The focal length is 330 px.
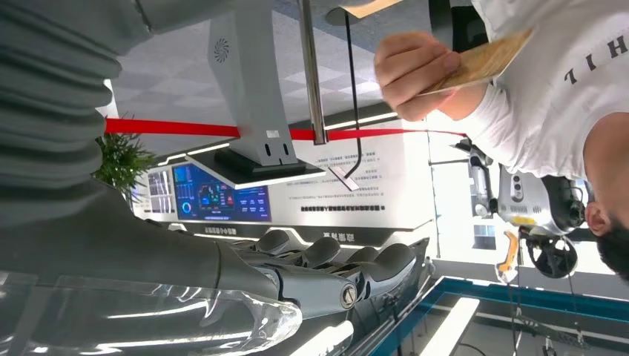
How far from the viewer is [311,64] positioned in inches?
65.70

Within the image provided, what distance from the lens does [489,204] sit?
189.0 centimetres
